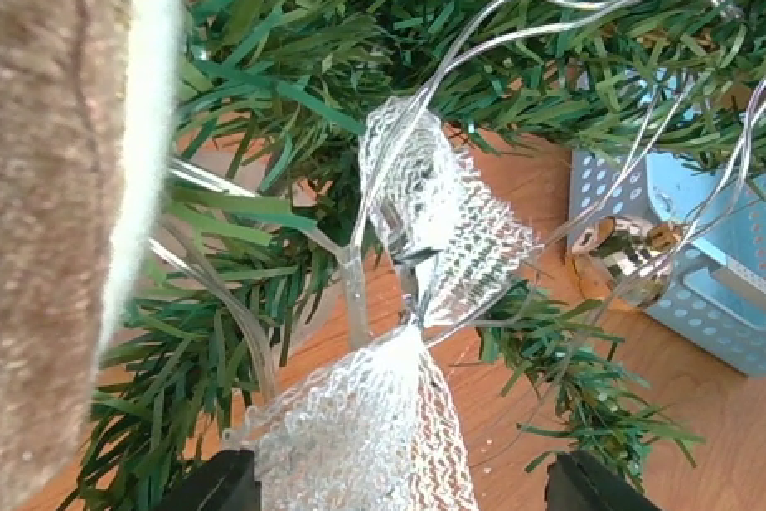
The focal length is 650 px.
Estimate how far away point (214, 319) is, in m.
0.125
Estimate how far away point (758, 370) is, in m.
0.478
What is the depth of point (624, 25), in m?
0.150
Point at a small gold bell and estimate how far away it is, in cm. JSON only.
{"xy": [624, 246], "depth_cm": 23.9}
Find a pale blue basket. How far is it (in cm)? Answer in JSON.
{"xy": [760, 294], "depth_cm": 39.9}
